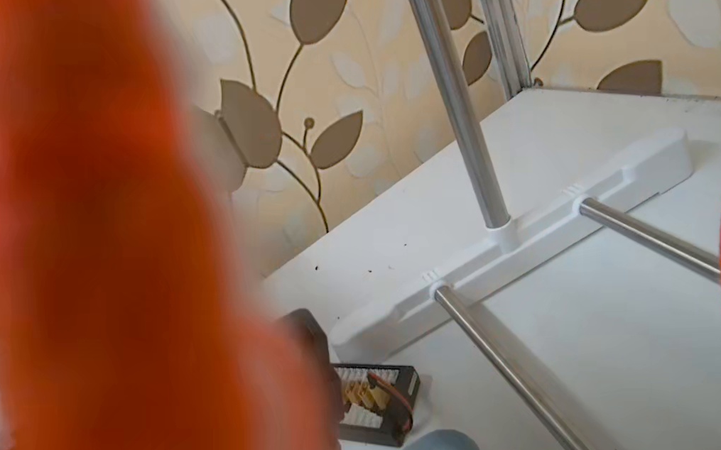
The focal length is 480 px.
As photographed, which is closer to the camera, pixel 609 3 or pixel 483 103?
pixel 609 3

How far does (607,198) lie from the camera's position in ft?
1.612

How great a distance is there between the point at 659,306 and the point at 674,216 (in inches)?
4.36

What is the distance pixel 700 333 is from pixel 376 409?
0.801 feet

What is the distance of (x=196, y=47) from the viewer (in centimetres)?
65.5

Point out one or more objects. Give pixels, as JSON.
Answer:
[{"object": "insole", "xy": [103, 280]}]

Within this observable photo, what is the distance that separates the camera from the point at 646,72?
0.678 metres

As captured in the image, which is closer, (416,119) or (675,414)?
(675,414)

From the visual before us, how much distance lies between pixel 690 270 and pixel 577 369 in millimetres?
125

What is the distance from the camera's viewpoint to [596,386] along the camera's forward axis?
14.85 inches

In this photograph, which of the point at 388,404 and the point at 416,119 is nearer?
the point at 388,404

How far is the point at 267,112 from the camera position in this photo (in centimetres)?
72.4

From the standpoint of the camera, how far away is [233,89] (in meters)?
0.692

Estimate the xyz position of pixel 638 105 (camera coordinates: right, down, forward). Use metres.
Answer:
(0.328, -0.132, 0.642)

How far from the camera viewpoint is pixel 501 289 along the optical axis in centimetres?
49.9

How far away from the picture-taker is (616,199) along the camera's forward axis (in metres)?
0.495

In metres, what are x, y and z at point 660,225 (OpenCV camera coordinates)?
(0.270, 0.003, 0.483)

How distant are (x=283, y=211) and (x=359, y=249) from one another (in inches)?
6.97
